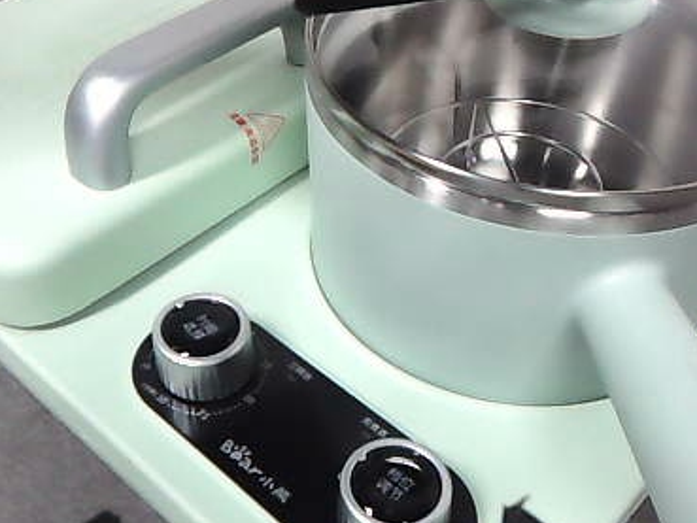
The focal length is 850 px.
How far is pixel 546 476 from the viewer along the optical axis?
0.889 ft

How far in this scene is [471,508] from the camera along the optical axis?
26.0 centimetres

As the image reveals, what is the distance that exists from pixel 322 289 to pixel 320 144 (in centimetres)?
6.6

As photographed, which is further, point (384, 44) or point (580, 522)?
point (384, 44)

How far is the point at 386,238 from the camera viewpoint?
10.44 inches

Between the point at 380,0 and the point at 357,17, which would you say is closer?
the point at 380,0

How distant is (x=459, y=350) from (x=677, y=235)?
0.075 meters

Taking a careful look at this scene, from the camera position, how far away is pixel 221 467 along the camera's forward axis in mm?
266

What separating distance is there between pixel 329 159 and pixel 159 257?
8.8 centimetres

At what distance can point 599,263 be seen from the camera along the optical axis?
24.1 centimetres

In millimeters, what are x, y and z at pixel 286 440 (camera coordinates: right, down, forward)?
(-20, 59, 274)

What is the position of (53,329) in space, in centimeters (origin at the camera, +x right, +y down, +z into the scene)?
(-10.7, 2.5, 30.5)

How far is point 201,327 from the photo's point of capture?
11.12 inches

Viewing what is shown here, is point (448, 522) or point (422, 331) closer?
point (448, 522)

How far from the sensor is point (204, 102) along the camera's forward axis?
0.340 metres

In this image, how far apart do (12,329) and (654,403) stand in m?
0.220

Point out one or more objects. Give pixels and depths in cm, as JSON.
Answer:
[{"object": "flat hinged griddle cover", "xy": [12, 168], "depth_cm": 31.7}, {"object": "small steamer", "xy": [484, 280], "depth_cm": 25.2}]

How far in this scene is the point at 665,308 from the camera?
9.34 inches
